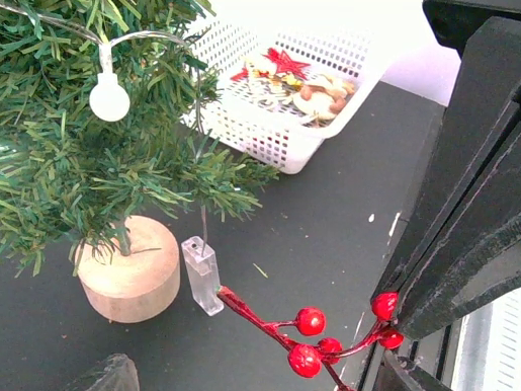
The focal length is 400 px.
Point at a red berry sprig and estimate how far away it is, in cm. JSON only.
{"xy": [308, 359], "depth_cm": 9.6}
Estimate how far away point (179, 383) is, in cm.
35.5
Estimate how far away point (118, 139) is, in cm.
24.5
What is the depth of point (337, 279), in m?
0.448
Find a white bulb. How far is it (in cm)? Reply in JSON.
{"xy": [109, 100], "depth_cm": 15.8}
